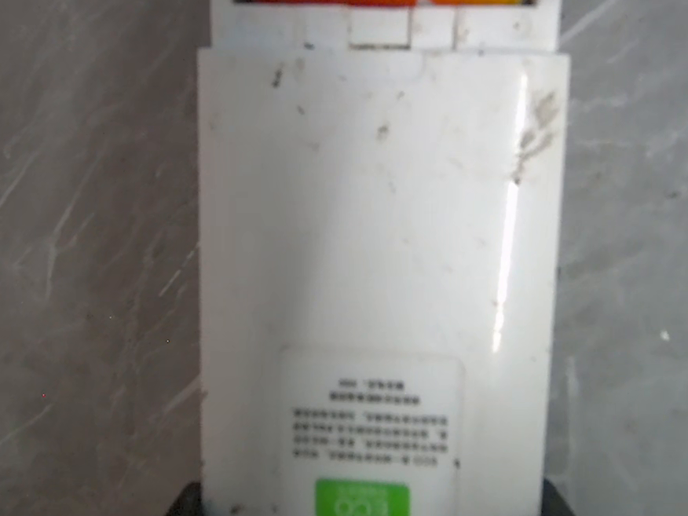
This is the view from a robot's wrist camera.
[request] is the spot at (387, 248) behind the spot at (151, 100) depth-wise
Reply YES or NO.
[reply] NO.
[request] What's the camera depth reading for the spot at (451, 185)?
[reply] 7.6 centimeters.
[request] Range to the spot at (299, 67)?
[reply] 7.7 centimeters.
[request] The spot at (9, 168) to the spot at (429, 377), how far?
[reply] 11.6 centimeters.
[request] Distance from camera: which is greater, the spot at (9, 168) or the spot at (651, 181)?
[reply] The spot at (9, 168).
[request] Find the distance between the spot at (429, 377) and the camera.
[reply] 8.2 centimeters.
